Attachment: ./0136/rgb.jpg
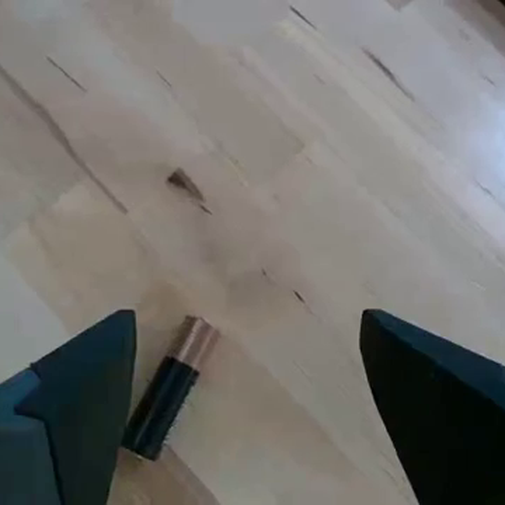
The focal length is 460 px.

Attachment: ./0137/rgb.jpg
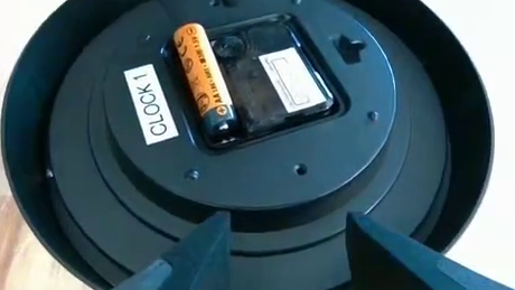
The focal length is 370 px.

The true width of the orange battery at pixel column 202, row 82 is 1.5 centimeters.
